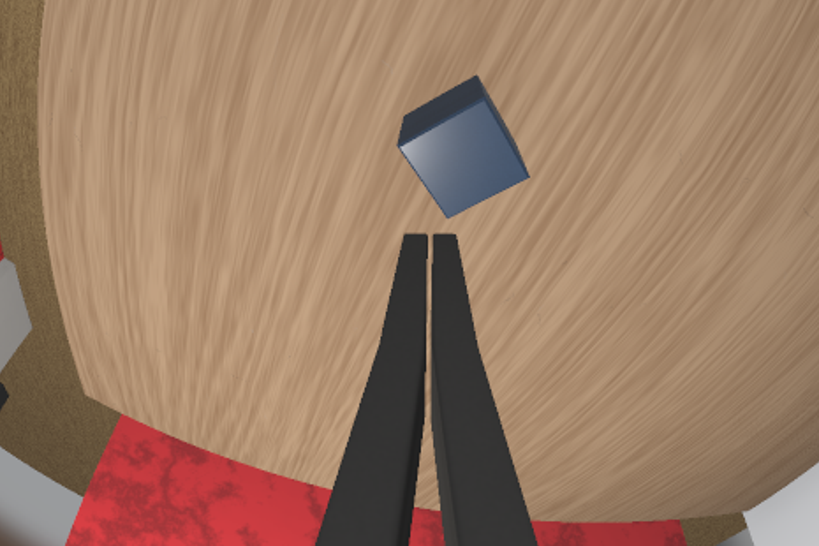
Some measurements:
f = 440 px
| measured fingertip distance to the block at column 462, row 148 | 0.06m. |
| lateral gap from the gripper to point column 374, row 233 | Left by 0.03m. |
| fingertip distance (point column 97, row 205) | 0.21m. |
| point column 180, row 161 L/R of the jaws | Left. |
| distance camera to point column 180, row 161 | 0.17m. |
